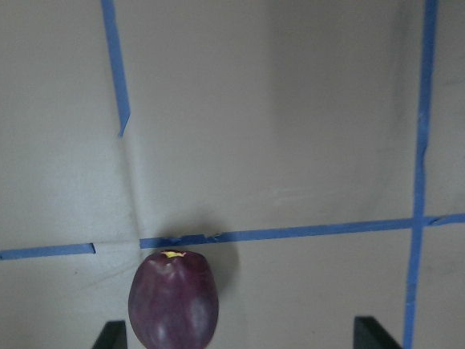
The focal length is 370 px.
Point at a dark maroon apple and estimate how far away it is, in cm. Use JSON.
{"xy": [173, 304], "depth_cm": 28.7}
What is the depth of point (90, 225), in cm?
33.6
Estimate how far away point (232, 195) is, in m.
0.325
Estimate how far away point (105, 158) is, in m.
0.317
